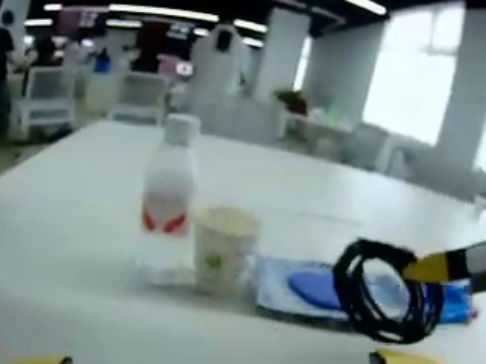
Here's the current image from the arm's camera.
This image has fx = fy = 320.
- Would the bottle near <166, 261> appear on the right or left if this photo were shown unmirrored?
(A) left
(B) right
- A
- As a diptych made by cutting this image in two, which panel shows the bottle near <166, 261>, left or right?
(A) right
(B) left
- B
